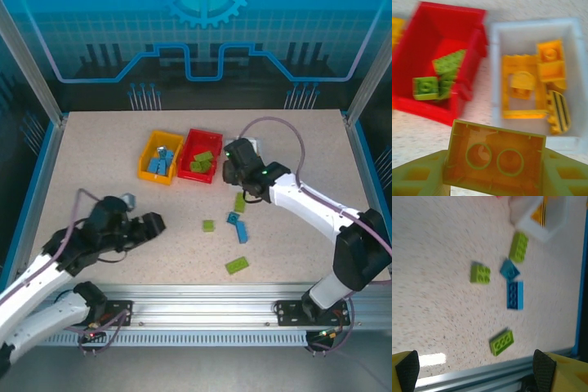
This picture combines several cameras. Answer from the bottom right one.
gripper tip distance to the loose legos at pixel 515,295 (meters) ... 0.287
